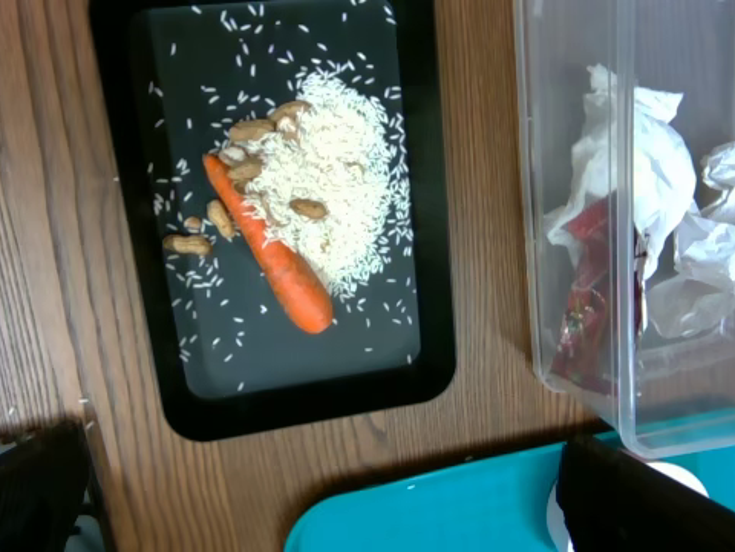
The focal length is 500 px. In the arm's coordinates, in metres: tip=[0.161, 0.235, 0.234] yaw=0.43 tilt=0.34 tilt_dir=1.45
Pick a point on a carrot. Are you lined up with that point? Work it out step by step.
Carrot: pixel (270, 262)
Where the gripper would land: (258, 270)
Offset right in the image ~ 0.006 m
Offset up in the image ~ 0.007 m
Image right, in the arm's axes = (cos(yaw), sin(yaw)) = (cos(0.43), sin(0.43)) = (0.909, 0.417)
Image up, in the arm's axes = (-sin(yaw), cos(yaw)) = (-0.417, 0.909)
Move = offset right * image right + offset up * image up = 0.006 * (0.909, 0.417) + 0.007 * (-0.417, 0.909) = (0.003, 0.009) m
Target = tip + move = (0.161, 0.235) + (0.003, 0.009) = (0.164, 0.244) m
Length of the move = sqrt(0.003**2 + 0.009**2) = 0.009 m
Lined up (within 0.02 m)? 0.009 < 0.02, so yes
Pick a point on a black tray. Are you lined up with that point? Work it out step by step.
Black tray: pixel (429, 307)
Where the gripper would land: (258, 270)
Offset right in the image ~ 0.120 m
Offset up in the image ~ -0.030 m
Image right, in the arm's axes = (cos(yaw), sin(yaw)) = (cos(0.43), sin(0.43)) = (0.909, 0.417)
Image up, in the arm's axes = (-sin(yaw), cos(yaw)) = (-0.417, 0.909)
Move = offset right * image right + offset up * image up = 0.120 * (0.909, 0.417) + (-0.030) * (-0.417, 0.909) = (0.122, 0.023) m
Target = tip + move = (0.161, 0.235) + (0.122, 0.023) = (0.283, 0.258) m
Length of the move = sqrt(0.122**2 + 0.023**2) = 0.124 m
Lined up (within 0.02 m)? 0.124 >= 0.02, so no
